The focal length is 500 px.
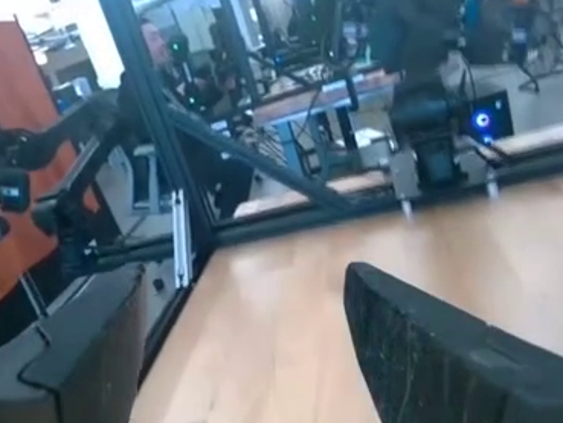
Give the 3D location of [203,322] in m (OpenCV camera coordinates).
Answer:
(-0.095, 0.133, 0.583)

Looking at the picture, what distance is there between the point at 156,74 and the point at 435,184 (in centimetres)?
43.0

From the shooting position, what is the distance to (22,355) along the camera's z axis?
0.058 metres

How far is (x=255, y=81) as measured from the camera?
7.563 ft

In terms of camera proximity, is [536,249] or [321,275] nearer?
[536,249]

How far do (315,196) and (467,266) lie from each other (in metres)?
0.257

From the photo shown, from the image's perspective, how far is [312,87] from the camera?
6.752ft

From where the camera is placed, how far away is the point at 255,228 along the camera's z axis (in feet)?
2.514

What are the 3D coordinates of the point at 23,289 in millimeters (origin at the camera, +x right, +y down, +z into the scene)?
(-1492, 453, 2657)

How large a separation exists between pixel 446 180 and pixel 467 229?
0.106 metres

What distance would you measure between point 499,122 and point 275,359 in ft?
8.473

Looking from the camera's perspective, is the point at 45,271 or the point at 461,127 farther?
the point at 45,271

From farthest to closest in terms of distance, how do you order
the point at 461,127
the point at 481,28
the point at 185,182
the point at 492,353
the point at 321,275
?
1. the point at 185,182
2. the point at 461,127
3. the point at 321,275
4. the point at 481,28
5. the point at 492,353

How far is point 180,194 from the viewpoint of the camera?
0.762 meters

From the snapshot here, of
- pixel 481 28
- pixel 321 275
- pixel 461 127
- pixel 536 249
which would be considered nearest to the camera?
pixel 481 28

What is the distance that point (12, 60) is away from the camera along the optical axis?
2591 mm

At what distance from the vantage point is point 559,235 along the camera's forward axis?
548mm

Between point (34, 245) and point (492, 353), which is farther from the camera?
point (34, 245)

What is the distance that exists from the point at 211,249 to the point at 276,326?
27.3cm

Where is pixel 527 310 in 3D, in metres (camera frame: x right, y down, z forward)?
(0.207, 0.085, 0.455)

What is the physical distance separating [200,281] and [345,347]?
28.0cm

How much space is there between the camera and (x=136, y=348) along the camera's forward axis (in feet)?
0.285

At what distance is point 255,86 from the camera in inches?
89.23
